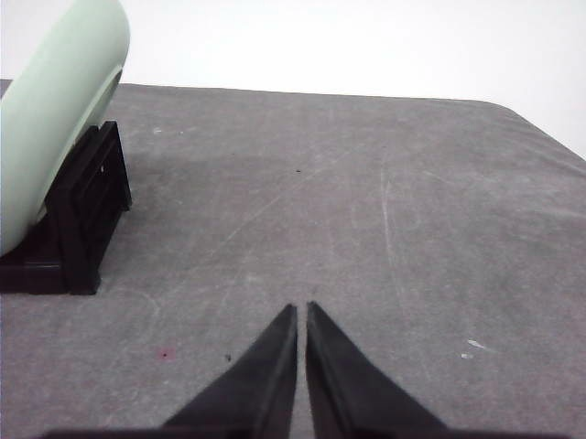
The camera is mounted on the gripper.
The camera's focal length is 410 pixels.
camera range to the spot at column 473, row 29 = 0.642 m
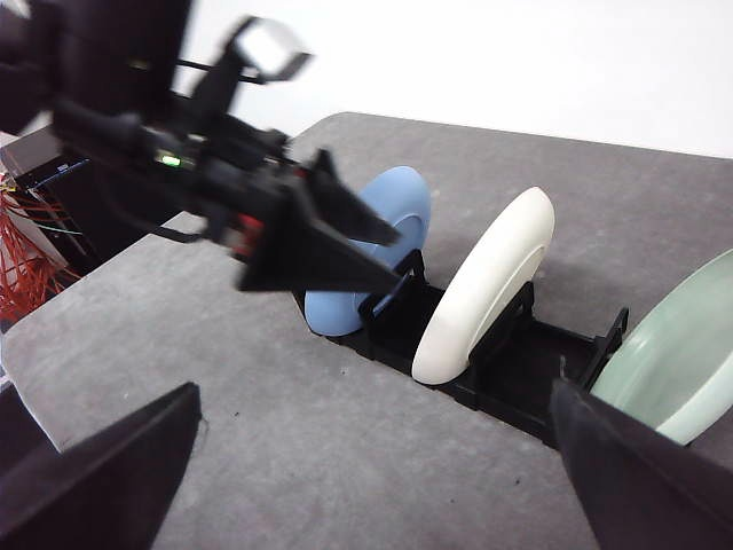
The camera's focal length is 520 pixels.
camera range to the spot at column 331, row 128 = 1.088 m
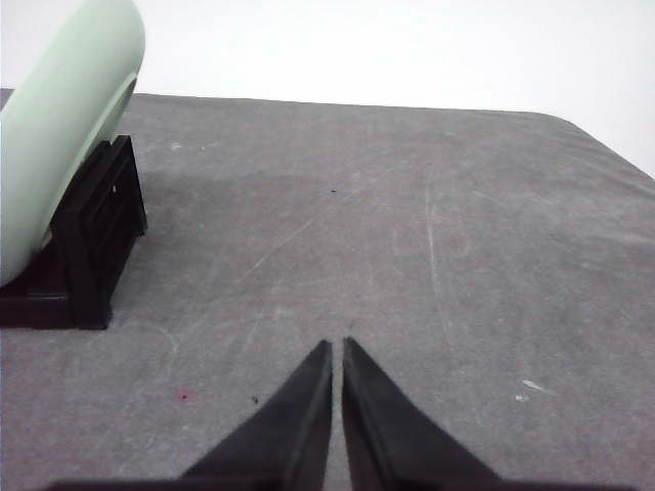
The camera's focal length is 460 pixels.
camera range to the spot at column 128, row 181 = 0.328 m
